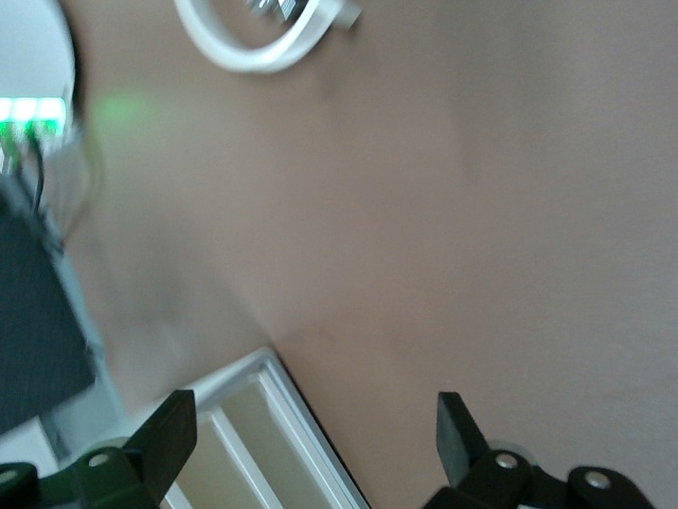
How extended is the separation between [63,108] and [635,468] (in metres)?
0.661

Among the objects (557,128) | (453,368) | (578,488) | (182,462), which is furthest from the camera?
(453,368)

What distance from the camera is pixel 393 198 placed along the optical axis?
0.313 m

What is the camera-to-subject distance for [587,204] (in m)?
0.245

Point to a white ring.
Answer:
[260, 37]

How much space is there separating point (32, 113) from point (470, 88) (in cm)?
49.4

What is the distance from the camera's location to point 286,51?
0.978 ft

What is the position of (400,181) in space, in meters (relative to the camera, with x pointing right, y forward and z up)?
(0.044, 0.306, 0.057)

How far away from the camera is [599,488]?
0.305 feet

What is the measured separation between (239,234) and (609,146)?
0.321m

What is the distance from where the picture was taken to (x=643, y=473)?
27.8 centimetres

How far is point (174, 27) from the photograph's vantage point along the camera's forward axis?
0.377 metres

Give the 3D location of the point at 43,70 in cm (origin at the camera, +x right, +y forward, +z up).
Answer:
(-33.3, 45.5, 21.1)

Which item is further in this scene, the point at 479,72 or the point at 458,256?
the point at 458,256

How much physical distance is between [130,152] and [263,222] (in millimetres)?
206

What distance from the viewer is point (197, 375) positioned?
55.7 centimetres

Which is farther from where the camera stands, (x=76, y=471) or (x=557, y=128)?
(x=557, y=128)

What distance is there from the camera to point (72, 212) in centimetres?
59.7
